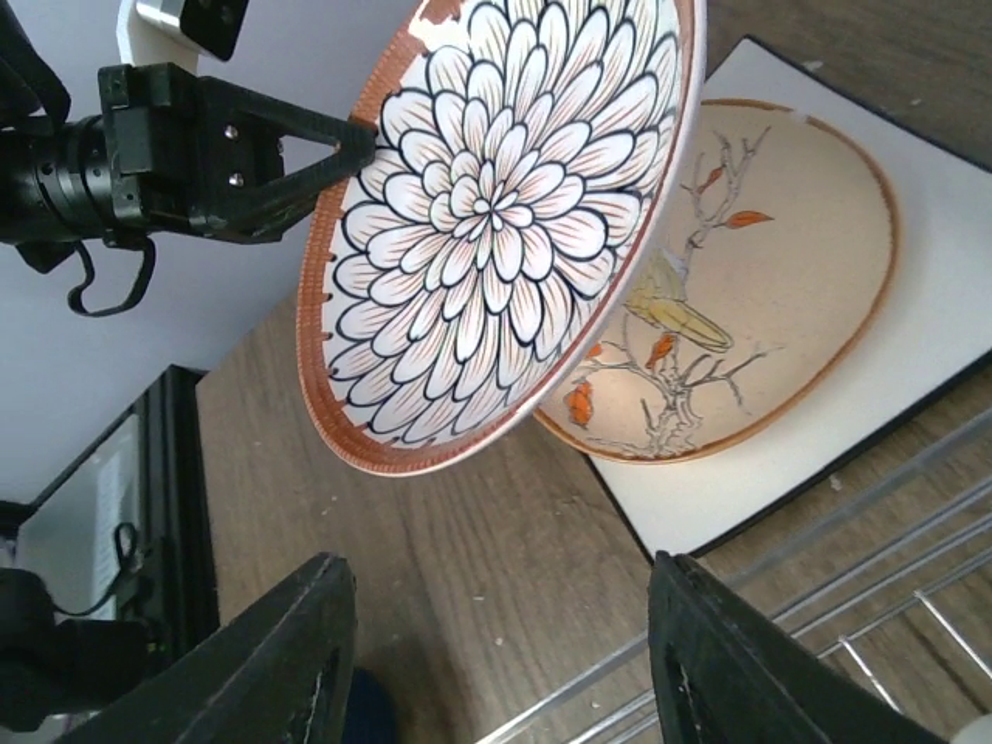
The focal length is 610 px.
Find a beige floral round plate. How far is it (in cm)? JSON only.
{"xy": [766, 272], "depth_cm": 28.5}
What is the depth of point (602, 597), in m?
0.294
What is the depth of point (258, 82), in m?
0.497
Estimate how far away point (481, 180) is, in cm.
24.0
